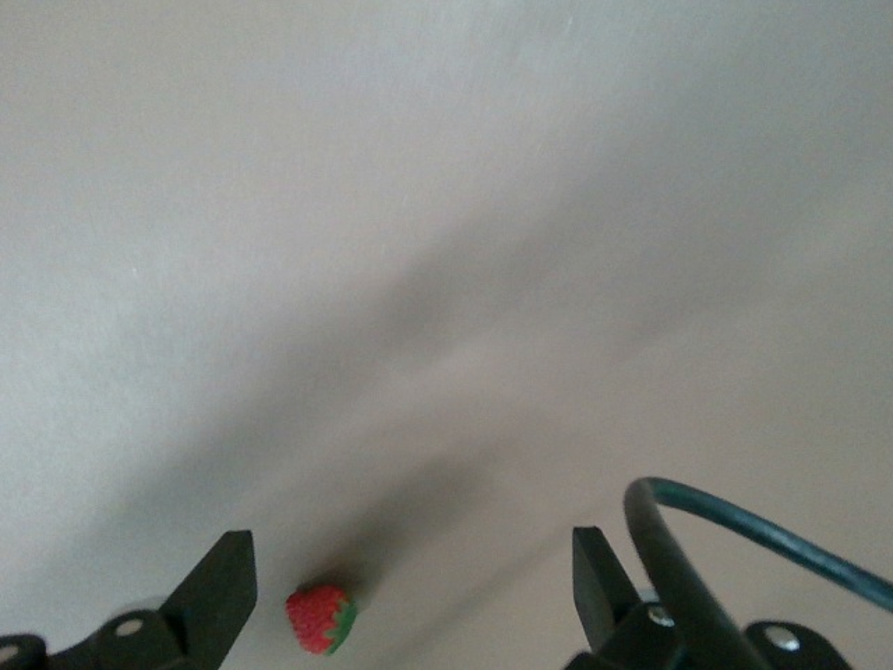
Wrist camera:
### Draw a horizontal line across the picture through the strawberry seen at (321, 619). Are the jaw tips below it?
no

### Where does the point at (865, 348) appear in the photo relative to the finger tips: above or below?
above

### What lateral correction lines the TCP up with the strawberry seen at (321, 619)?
left: 2.2 inches

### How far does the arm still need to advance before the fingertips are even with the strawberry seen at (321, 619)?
about 4.2 inches

